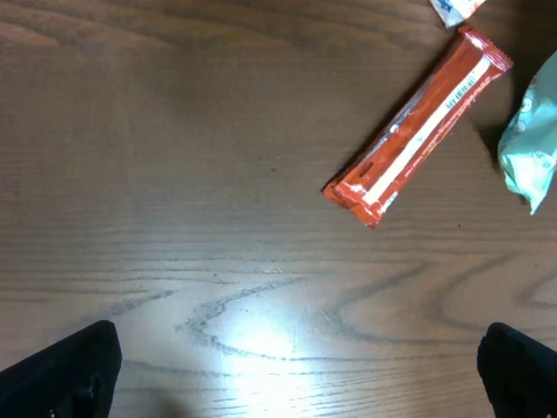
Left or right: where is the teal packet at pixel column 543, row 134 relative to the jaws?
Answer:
Right!
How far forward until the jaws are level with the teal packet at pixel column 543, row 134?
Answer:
About 23.1 centimeters along the axis.
